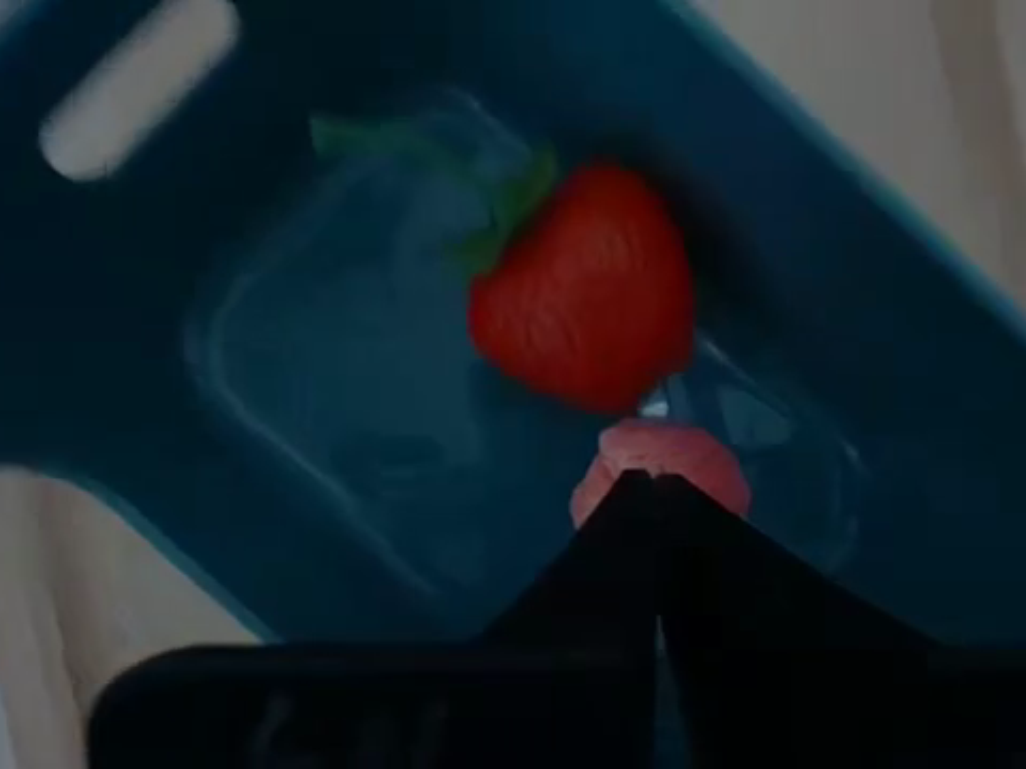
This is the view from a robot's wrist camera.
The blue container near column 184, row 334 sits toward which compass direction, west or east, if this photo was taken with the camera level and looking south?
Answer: East.
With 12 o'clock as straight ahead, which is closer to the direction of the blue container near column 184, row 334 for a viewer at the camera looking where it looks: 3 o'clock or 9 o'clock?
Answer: 9 o'clock.
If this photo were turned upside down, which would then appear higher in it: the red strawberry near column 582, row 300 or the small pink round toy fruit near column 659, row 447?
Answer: The small pink round toy fruit.
